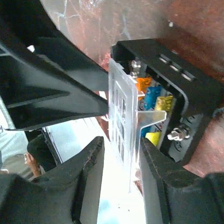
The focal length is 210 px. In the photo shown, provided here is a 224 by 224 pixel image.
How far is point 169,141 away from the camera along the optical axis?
0.525 ft

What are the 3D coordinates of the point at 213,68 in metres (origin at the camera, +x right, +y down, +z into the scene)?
(0.066, -0.029, 0.136)

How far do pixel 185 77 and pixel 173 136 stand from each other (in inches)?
1.68

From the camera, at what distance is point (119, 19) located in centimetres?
22.4

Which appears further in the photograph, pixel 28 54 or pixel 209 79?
pixel 28 54

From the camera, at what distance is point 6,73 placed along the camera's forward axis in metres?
0.164

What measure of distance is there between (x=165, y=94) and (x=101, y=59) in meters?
0.156

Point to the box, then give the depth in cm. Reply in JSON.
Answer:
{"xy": [197, 91], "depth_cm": 12.5}

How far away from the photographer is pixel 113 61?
173 millimetres

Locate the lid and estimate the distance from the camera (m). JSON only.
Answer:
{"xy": [120, 99], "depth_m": 0.158}

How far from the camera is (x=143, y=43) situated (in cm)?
17.5

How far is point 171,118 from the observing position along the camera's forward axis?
145 mm

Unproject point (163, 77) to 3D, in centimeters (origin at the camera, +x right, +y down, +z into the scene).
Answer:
(3.3, -2.2, 13.6)

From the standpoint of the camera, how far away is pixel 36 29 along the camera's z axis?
19.8cm

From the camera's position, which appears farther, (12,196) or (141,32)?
(141,32)

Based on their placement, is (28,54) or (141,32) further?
(141,32)

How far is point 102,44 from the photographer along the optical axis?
274 mm

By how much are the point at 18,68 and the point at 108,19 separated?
13.0 centimetres

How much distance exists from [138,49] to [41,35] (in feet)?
0.310
